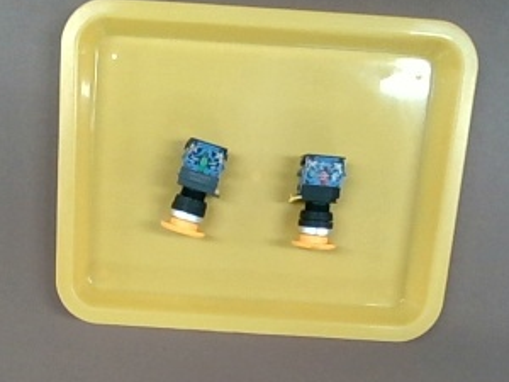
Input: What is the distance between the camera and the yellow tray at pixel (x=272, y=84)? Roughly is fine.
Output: around 55 centimetres
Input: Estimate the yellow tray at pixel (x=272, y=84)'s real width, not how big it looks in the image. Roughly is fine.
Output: around 33 centimetres
